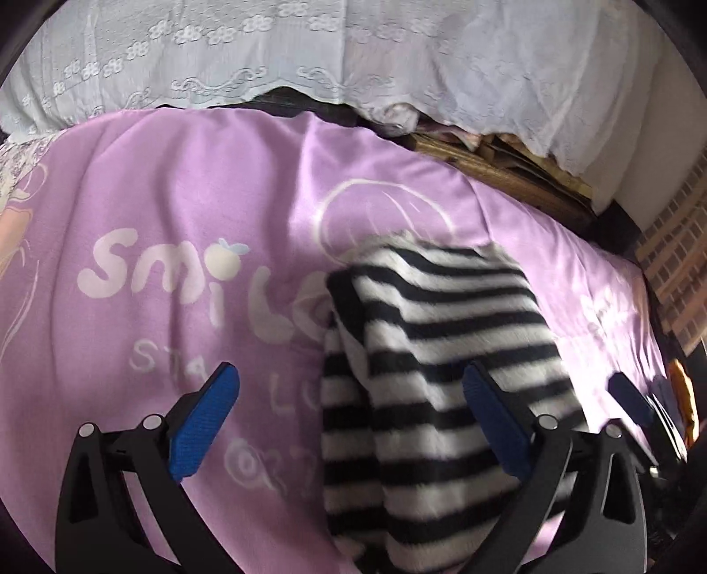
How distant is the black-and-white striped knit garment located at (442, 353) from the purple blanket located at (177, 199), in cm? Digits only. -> 23.6
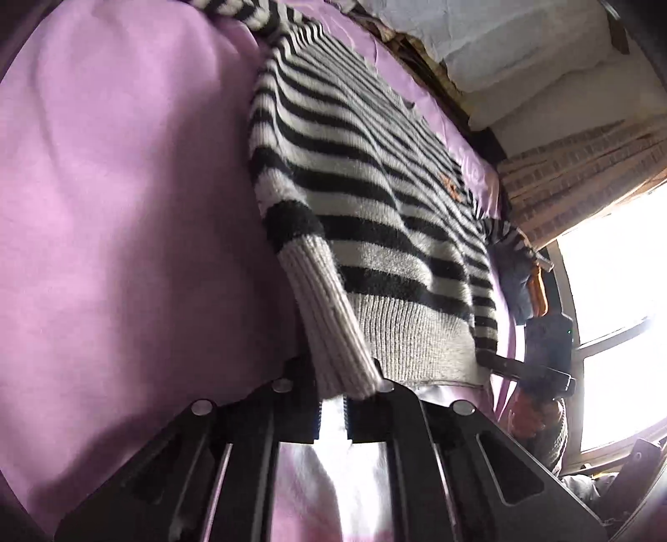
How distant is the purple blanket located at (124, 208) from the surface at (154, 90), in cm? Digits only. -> 7.0
